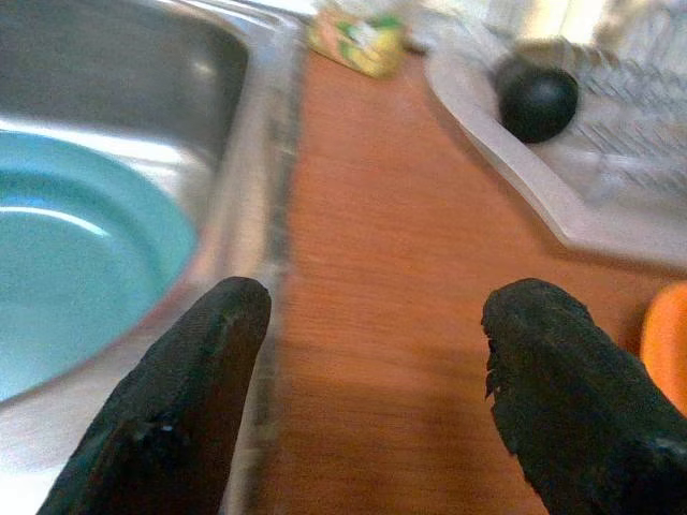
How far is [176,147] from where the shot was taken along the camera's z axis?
0.403m

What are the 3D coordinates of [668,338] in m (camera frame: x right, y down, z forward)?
(0.126, 0.032, 0.166)

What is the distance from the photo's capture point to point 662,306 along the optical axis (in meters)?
0.174

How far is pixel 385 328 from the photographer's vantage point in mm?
167

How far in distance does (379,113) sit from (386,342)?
0.206 metres

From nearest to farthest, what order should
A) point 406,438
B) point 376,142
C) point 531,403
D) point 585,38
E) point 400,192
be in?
point 531,403, point 406,438, point 400,192, point 376,142, point 585,38

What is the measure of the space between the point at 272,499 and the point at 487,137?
9.20 inches

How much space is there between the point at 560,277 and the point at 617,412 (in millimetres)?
170

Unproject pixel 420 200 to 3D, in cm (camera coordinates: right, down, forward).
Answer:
(4.3, -3.1, 24.1)

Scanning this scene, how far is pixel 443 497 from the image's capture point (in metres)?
0.124

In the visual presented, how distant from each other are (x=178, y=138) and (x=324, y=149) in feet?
0.671

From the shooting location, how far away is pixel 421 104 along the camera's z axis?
1.122ft

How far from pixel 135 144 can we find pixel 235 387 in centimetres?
39.5

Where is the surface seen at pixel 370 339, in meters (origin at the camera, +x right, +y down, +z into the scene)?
(0.010, 0.032, 0.162)

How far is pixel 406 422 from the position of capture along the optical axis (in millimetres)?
140

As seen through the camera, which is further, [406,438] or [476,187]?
[476,187]

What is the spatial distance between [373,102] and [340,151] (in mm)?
87

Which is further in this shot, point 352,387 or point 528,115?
point 528,115

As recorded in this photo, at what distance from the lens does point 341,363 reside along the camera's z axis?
0.152 meters

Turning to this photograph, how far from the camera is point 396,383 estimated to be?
15.0 centimetres

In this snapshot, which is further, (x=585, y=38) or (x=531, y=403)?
(x=585, y=38)

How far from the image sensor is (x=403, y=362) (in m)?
0.157

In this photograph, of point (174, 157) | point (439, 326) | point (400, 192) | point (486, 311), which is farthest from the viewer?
point (174, 157)
